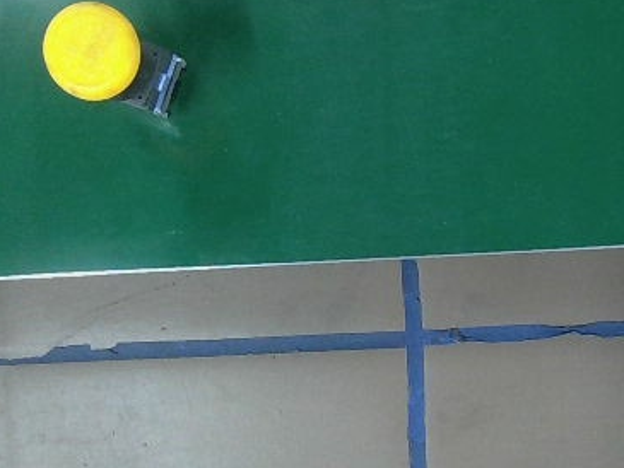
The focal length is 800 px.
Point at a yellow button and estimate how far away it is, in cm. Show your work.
Pixel: (91, 43)
Opposite edges: (91, 2), (91, 99)
Size in pixels = 99 - 2 = 97 px
Actual size ≈ 4.3 cm
Depth = focal length · actual size / size in pixels = 800 · 4.3 / 97 = 35.5 cm
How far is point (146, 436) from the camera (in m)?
0.475
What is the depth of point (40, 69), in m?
0.393
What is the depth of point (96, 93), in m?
0.360
